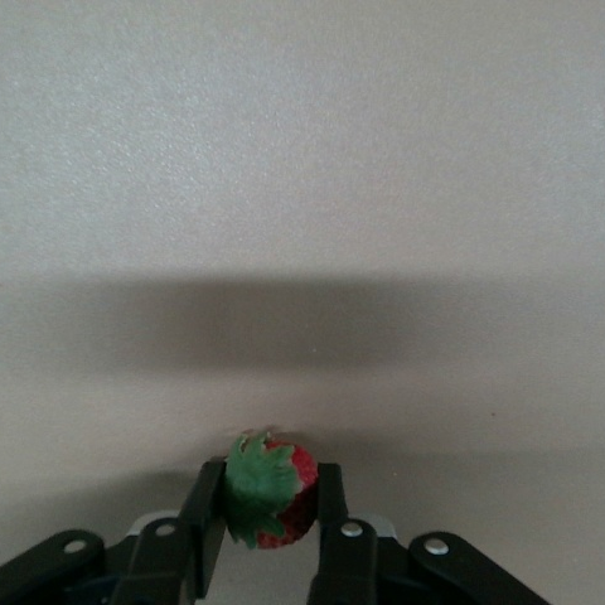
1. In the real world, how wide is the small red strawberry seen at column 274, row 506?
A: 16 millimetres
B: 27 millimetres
B
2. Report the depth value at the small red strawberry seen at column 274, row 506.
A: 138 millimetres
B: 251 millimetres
A
